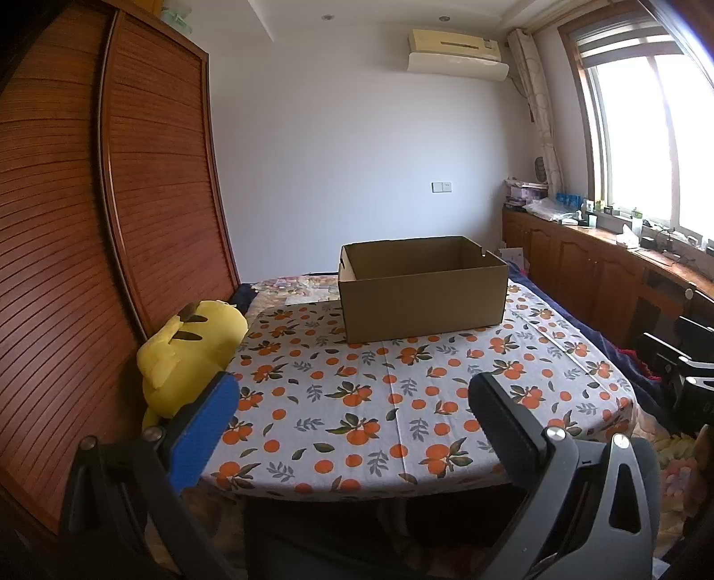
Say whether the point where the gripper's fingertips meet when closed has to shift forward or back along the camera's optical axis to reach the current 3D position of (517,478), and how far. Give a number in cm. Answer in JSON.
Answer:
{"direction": "back", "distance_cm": 6.8}

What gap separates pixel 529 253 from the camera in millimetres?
1864

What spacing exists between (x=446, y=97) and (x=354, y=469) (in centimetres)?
250.5

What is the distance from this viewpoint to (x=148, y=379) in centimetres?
48.6

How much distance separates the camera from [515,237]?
203.1 centimetres

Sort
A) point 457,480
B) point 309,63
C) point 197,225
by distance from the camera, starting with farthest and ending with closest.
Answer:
point 309,63 → point 197,225 → point 457,480

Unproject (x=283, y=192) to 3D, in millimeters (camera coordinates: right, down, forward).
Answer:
(-591, -845, 2084)

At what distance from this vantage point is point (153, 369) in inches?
19.63

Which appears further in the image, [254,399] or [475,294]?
[475,294]

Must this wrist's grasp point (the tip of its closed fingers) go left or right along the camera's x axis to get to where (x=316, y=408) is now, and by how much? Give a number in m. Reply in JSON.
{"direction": "left", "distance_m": 0.053}

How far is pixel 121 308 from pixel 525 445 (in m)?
0.876

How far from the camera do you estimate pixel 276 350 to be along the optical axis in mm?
493

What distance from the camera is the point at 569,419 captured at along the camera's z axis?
25.1cm

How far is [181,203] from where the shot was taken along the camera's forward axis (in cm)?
87.0

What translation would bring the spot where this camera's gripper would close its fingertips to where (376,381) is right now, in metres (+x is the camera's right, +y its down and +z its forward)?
(0.032, 0.092, 0.265)

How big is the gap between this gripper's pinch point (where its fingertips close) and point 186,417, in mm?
81

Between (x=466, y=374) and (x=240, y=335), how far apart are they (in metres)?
0.594

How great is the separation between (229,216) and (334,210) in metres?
0.924

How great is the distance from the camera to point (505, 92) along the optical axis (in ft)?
5.541

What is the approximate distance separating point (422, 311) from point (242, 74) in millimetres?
2482

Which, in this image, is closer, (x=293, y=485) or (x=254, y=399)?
(x=293, y=485)

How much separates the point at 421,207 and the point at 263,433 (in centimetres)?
217.4

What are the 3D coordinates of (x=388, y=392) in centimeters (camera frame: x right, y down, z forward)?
(4.7, 13.7, 37.1)

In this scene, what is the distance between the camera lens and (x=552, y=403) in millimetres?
286

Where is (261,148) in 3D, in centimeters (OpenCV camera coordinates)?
(-76.9, -120.5, 191.9)

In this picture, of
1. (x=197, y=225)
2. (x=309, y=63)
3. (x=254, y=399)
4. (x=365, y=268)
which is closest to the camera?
(x=254, y=399)
